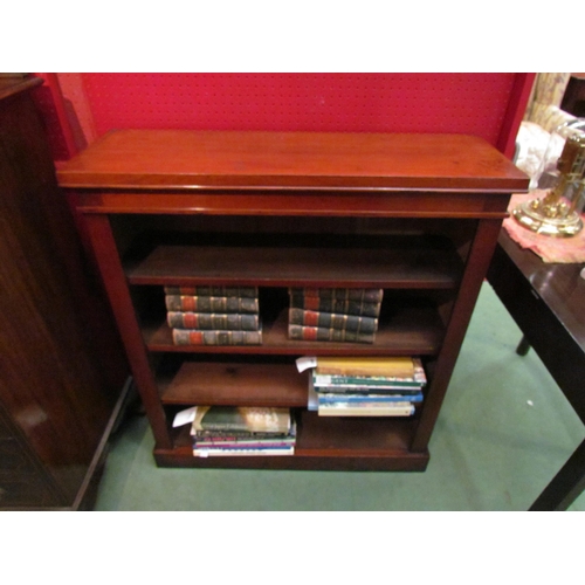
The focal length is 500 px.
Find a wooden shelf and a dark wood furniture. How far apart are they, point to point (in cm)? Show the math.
Wooden shelf: pixel (302, 267), depth ~ 120.7 cm
Dark wood furniture: pixel (282, 246), depth ~ 128.0 cm
Offset across the image ~ 7.6 cm
Depth offset = 128.0 - 120.7 = 7.3 cm
Straight-line distance = sqrt(offset across the image**2 + depth offset**2) = sqrt(7.6**2 + 7.3**2) = 10.5 cm
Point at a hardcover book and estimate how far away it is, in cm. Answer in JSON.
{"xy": [373, 367], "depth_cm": 135.3}
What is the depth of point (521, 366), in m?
1.997
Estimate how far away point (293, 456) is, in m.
1.568
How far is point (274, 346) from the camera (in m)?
1.291
